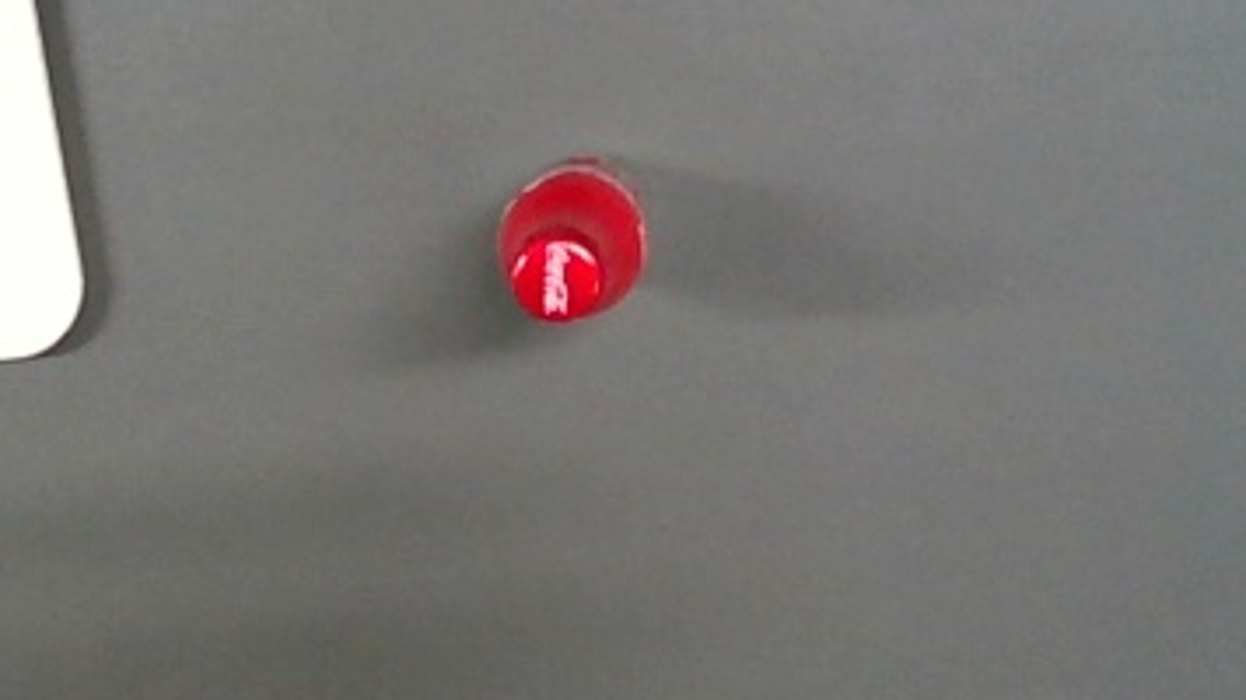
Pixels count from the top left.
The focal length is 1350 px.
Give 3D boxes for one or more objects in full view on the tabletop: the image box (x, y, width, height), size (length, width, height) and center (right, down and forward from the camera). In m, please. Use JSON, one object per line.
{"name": "red bottle", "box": [497, 161, 147, 161], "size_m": [0.045, 0.041, 0.184], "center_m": [-0.014, -0.045, 0.485]}

